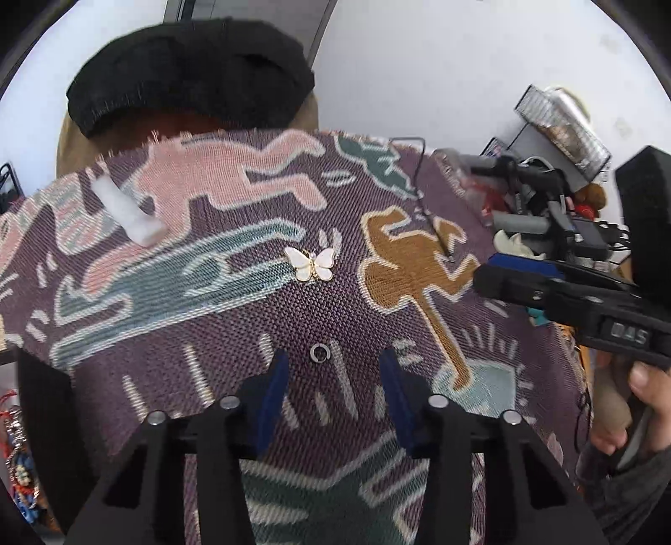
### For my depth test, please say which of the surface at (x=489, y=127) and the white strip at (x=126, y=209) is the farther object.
Given the surface at (x=489, y=127) and the white strip at (x=126, y=209), the farther one from the lens is the surface at (x=489, y=127).

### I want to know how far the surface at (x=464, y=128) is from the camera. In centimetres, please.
The estimated depth of the surface at (x=464, y=128) from the camera is 66.0 cm.

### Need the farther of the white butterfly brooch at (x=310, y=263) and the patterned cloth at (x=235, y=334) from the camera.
Seen from the camera, of the white butterfly brooch at (x=310, y=263) and the patterned cloth at (x=235, y=334) the further one is the white butterfly brooch.

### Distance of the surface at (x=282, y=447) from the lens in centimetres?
The surface at (x=282, y=447) has a depth from the camera of 12.6 cm.

